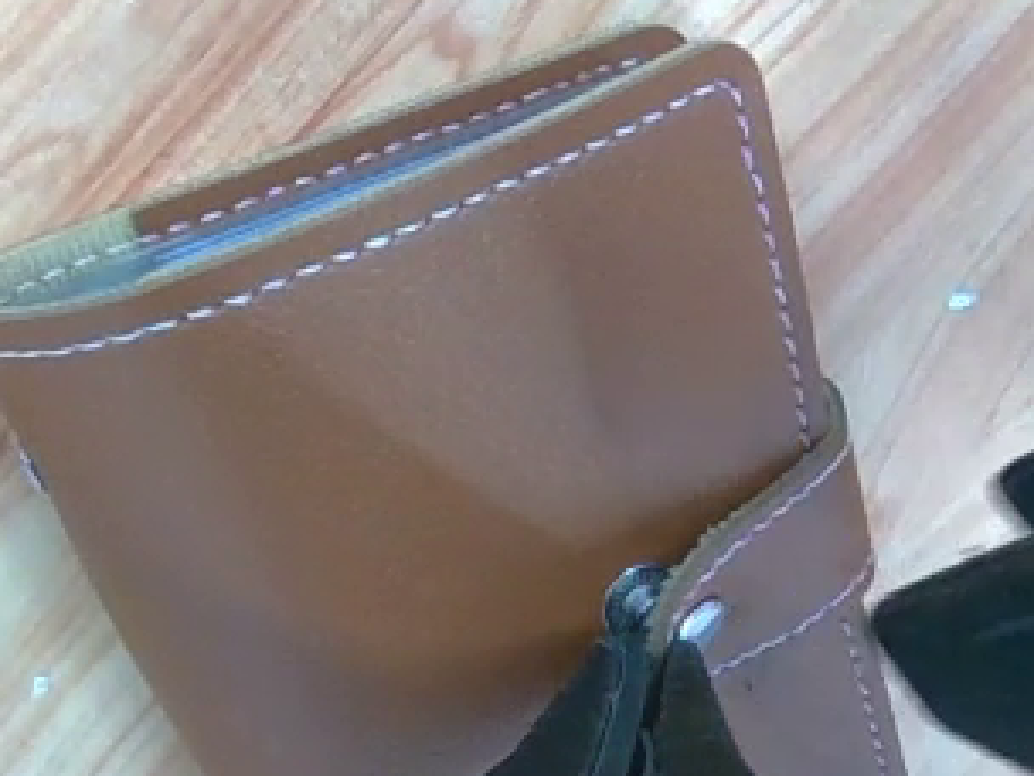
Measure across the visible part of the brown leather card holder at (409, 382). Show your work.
True size ≈ 7.3 cm
Edge pixels: (135, 653), (838, 407)
Size in pixels = √((838 − 135)² + (653 − 407)²) = 745 px
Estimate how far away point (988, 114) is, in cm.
17.7
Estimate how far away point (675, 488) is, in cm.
14.7
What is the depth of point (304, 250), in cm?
11.9
